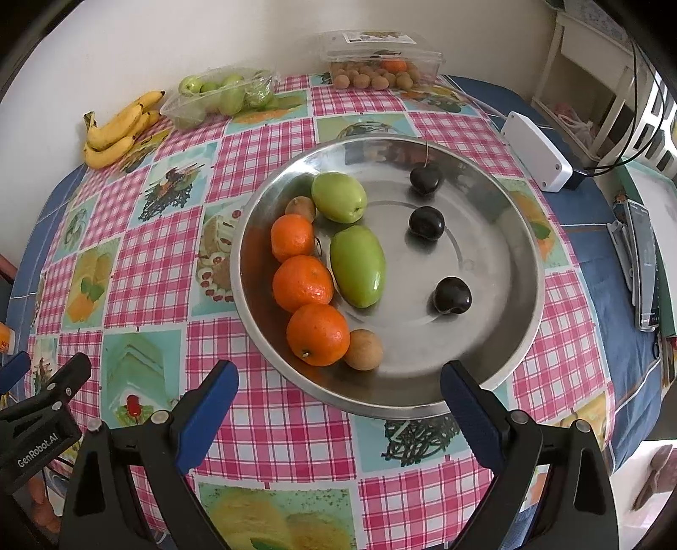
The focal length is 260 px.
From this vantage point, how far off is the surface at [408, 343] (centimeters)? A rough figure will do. 17 centimeters
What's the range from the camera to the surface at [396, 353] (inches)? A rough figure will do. 7 inches
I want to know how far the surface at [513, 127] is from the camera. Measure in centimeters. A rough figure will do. 23 centimeters
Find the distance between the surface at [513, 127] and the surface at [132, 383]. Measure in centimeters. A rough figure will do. 50 centimeters
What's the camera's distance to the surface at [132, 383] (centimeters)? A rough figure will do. 16 centimeters
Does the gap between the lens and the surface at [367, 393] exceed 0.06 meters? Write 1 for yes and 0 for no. 1
